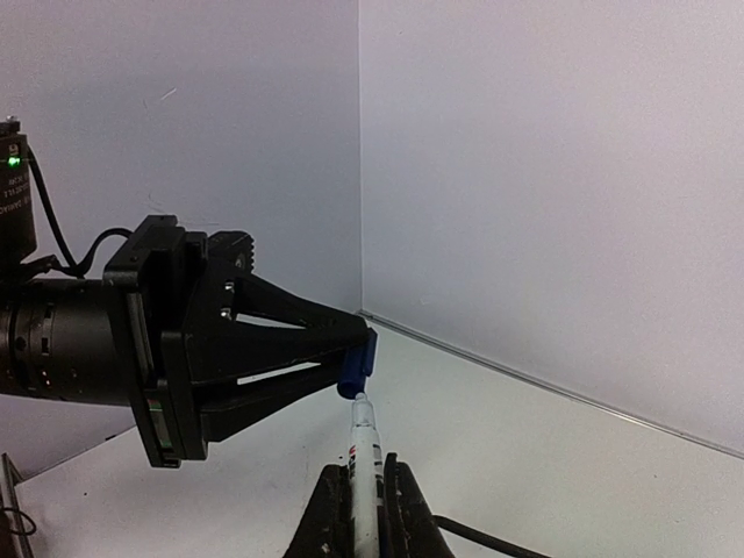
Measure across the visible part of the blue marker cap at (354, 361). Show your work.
Actual span ≈ 1.3 cm
Edge pixels: (344, 359), (372, 367)
Span in pixels = sqrt((372 - 344)^2 + (367 - 359)^2) = 29 px
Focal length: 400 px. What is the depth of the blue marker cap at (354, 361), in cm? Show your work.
Distance = focal length * actual span / span in pixels = 400 * 1.3 / 29 = 17.9 cm
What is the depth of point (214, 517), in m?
0.39
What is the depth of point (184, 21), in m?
0.43
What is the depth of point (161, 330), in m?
0.13
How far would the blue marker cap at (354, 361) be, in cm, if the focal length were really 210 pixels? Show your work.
Distance = focal length * actual span / span in pixels = 210 * 1.3 / 29 = 9.4 cm
